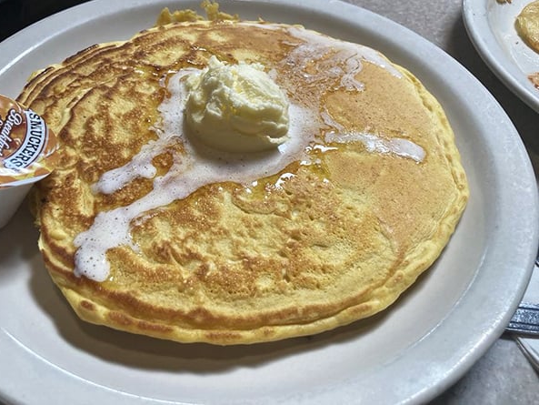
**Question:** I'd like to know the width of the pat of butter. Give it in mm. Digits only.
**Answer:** 49

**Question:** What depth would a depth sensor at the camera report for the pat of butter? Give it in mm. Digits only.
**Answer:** 342

